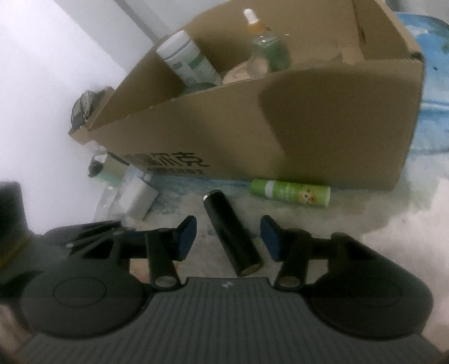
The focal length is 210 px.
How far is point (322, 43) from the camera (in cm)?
22.8
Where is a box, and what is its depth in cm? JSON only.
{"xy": [308, 134], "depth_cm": 10.1}
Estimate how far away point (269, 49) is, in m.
0.22
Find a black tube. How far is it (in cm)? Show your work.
Pixel: (231, 232)
Edge pixels: (218, 238), (243, 226)
Apparent size = sqrt((243 - 218)**2 + (238 - 226)**2) = 28 px
Real size ~ 2.1 cm
Distance from the camera = focal length * real size / apparent size = 210 * 2.1 / 28 = 15.8 cm
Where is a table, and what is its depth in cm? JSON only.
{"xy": [378, 240], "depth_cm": 11.2}
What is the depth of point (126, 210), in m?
0.24
